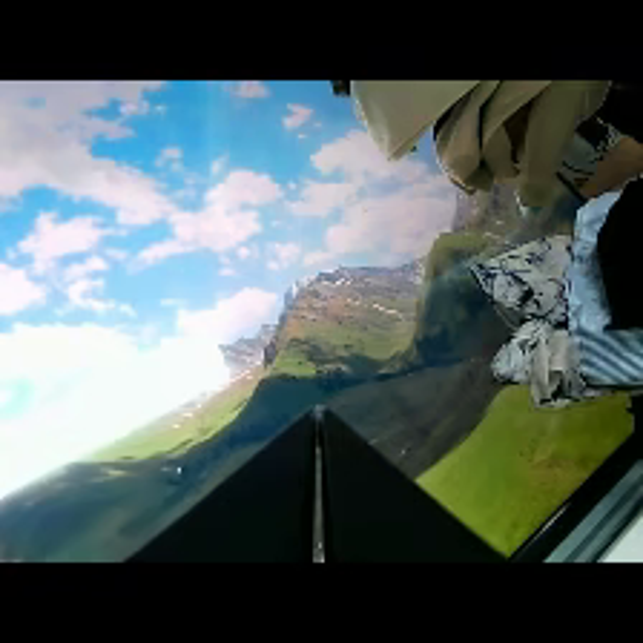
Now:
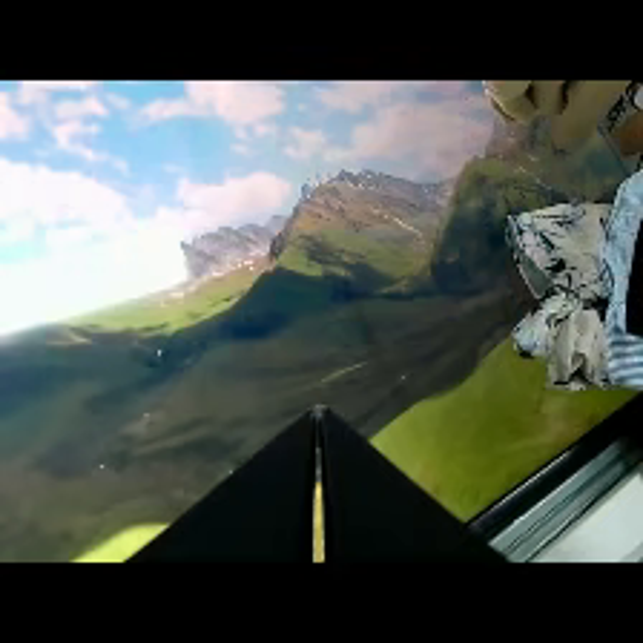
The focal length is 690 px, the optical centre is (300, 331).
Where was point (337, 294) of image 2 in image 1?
[331, 386]
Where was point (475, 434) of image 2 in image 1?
[479, 492]
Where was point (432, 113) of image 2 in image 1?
[396, 201]
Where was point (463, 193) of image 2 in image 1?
[436, 268]
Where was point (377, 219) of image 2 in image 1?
[358, 309]
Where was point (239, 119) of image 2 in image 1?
[221, 246]
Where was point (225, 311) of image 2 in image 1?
[231, 422]
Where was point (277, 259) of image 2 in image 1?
[271, 365]
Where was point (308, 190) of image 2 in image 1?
[290, 297]
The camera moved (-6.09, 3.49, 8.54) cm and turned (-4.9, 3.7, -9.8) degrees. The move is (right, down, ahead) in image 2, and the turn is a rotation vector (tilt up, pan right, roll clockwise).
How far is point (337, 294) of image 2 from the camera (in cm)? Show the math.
In image 1: (331, 386)
Lens distortion: small
With the camera's turn undone = (331, 386) rotated by (4.9, -3.7, 9.8) degrees = (282, 328)
Parallax in x = 282 − 337 = -55 px
Pixels from centre = 282 − 300 = -18 px
Depth = (focal length × move right − pixels from centre × move ahead) / parallax = (690 × (-6.09) − (-18) × 8.54) / (-55) = (-4202.1 − (-153.72)) / (-55) = -4048.38 / (-55) = 73.6 cm
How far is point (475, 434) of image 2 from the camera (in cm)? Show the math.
In image 1: (479, 492)
Lens distortion: small
With the camera's turn undone = (479, 492) rotated by (4.9, -3.7, 9.8) degrees = (406, 453)
Parallax in x = 406 − 475 = -69 px
Pixels from centre = 406 − 300 = 106 px
Depth = (focal length × move right − pixels from centre × move ahead) / parallax = (690 × (-6.09) − 106 × 8.54) / (-69) = (-4202.1 − 905.24) / (-69) = -5107.34 / (-69) = 74.0 cm
